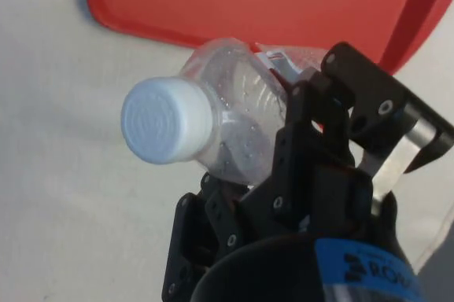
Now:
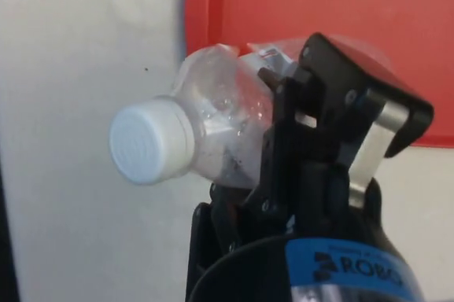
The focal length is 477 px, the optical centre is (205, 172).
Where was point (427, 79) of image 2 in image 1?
[316, 4]
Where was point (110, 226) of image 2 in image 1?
out of view
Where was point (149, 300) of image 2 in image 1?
out of view
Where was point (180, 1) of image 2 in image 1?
out of view
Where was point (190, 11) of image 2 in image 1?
out of view
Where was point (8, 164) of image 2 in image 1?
out of view
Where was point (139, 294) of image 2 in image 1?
out of view
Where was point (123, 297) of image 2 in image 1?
out of view
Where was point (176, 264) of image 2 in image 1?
[37, 174]
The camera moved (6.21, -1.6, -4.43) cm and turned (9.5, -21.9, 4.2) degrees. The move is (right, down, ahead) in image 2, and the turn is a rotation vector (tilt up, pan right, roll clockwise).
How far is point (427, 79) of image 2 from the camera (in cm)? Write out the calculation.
Same point in image 1: (316, 4)
Lens distortion: small
With the camera's turn undone = (316, 4) rotated by (-9.5, 21.9, -4.2) degrees = (515, 53)
Parallax in x = 515 − 427 = 88 px
Pixels from centre = 515 − 205 = 310 px
Depth = (focal length × move right − pixels from centre × move ahead) / parallax = (477 × 6.21 − 310 × (-4.43)) / 88 = (2962.17 − (-1373.3)) / 88 = 4335.47 / 88 = 49.3 cm
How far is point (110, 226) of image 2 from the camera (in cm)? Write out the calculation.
Same point in image 1: out of view, so can't triangulate
Depth ≈ 55.9 cm
